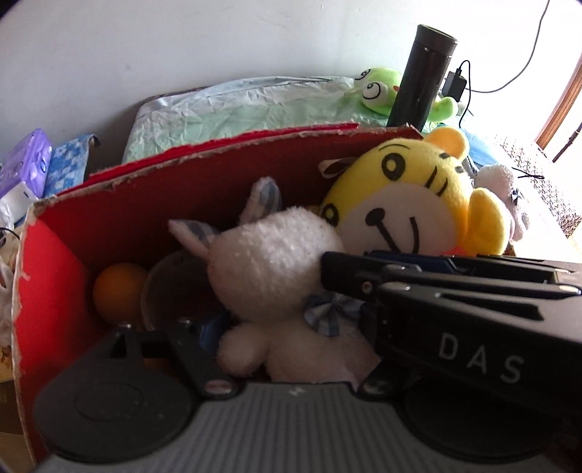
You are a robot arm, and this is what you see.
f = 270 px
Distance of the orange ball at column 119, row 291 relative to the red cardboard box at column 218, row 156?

The segment joining the red cardboard box at column 218, row 156 and the orange ball at column 119, row 291 has a length of 119 millimetres.

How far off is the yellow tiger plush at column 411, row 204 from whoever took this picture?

The yellow tiger plush at column 411, row 204 has a depth from the camera of 141 millimetres.

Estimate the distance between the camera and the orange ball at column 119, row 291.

From where the picture was taken, the orange ball at column 119, row 291 is about 161 millimetres away.

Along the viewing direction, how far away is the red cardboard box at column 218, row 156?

The range from the camera to the red cardboard box at column 218, row 156 is 151 millimetres.

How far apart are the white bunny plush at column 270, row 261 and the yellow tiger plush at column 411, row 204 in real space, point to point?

The white bunny plush at column 270, row 261 and the yellow tiger plush at column 411, row 204 sit about 86 millimetres from each other.

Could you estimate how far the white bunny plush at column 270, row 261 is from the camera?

In camera coordinates, the white bunny plush at column 270, row 261 has a depth of 107 millimetres.

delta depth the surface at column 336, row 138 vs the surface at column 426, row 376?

The depth of the surface at column 336, row 138 minus the depth of the surface at column 426, row 376 comes out to 115 millimetres.

